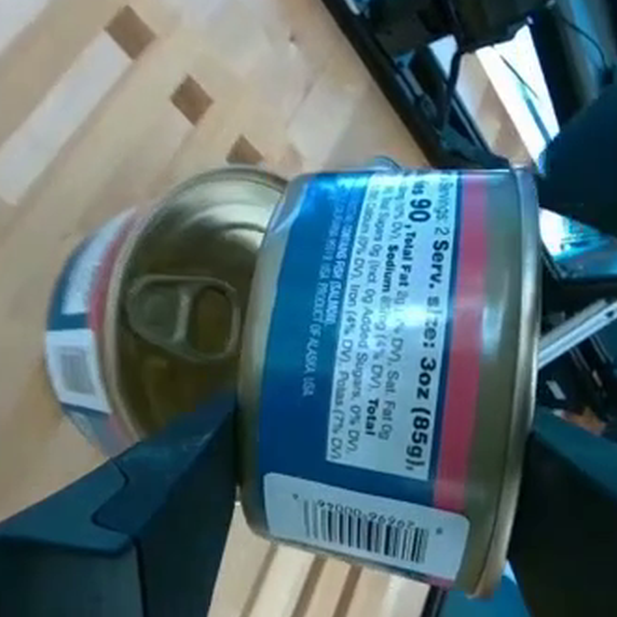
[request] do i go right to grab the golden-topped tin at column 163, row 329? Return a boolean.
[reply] false
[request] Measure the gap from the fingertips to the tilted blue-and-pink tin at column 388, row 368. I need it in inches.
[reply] approx. 1.1 inches
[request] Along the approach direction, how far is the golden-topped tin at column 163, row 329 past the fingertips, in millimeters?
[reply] approx. 33 millimeters
